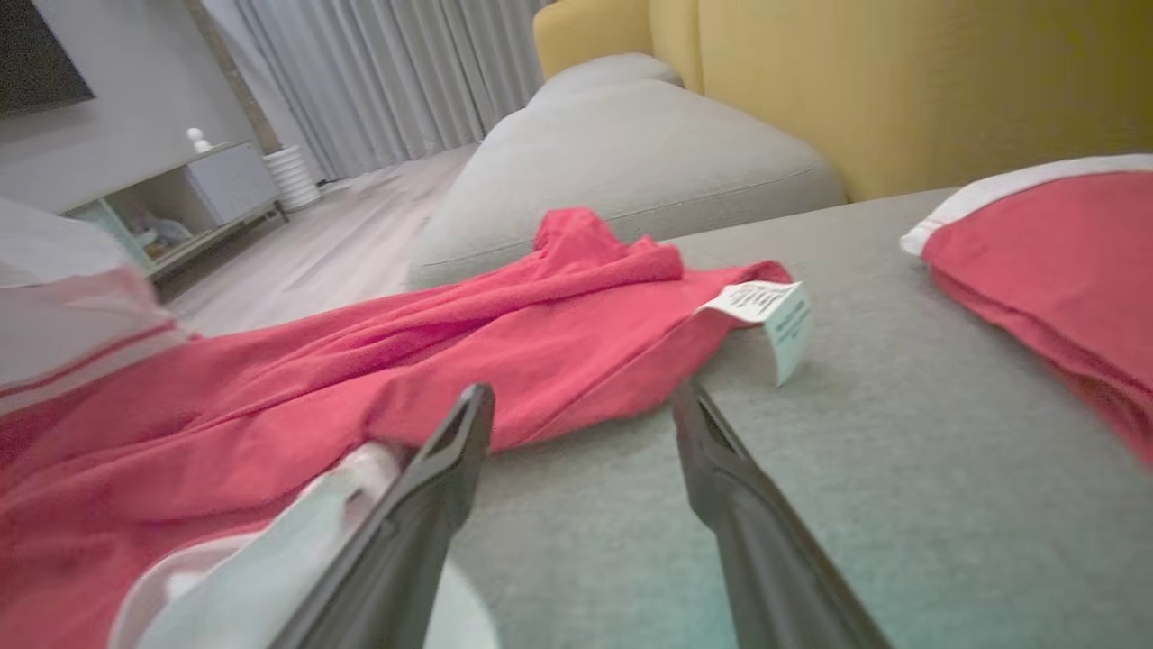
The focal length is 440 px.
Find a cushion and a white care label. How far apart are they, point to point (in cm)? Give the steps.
Cushion: at (646, 154), depth ≈ 56.6 cm
White care label: at (767, 303), depth ≈ 16.2 cm
Gap across the image ≈ 24.4 cm
Depth gap = 56.6 - 16.2 = 40.4 cm
Straight-line distance = sqrt(gap across the image^2 + depth gap^2) = sqrt(24.4^2 + 40.4^2) = 47.2 cm
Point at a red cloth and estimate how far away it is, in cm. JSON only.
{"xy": [158, 461], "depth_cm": 17.3}
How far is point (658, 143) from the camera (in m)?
0.59
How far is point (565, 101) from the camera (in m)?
1.11
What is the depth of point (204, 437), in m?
0.18
